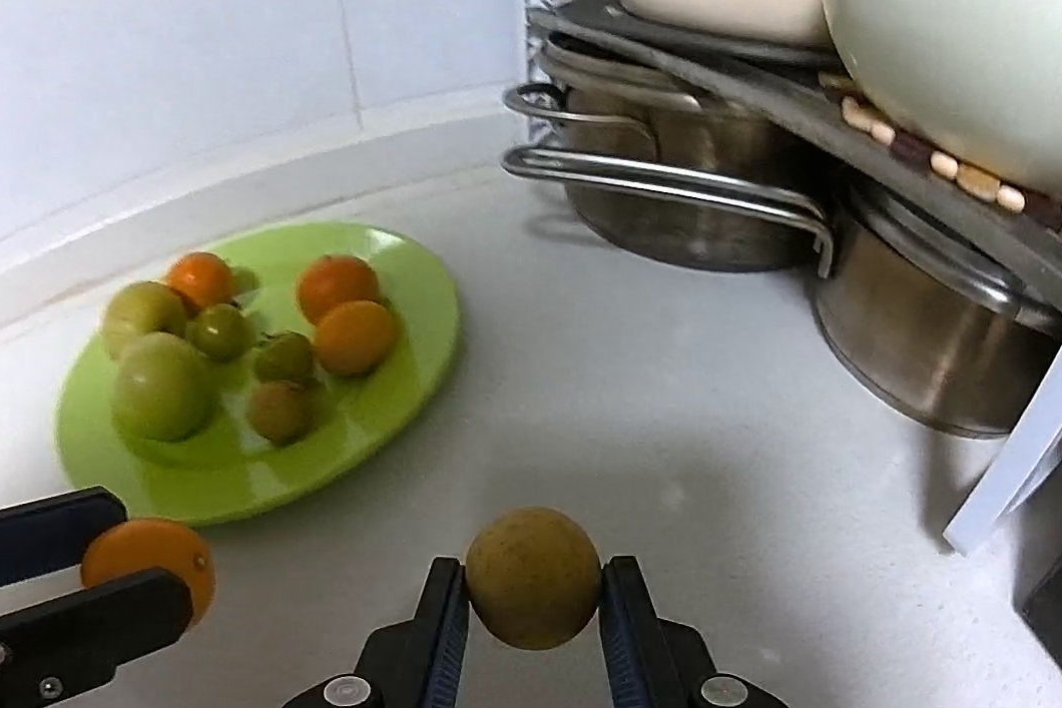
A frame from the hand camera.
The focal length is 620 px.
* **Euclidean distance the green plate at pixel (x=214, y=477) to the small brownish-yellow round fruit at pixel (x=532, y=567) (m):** 0.180
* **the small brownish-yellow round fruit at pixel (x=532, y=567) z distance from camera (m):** 0.110
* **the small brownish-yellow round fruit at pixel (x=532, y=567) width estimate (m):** 0.025
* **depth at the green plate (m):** 0.232
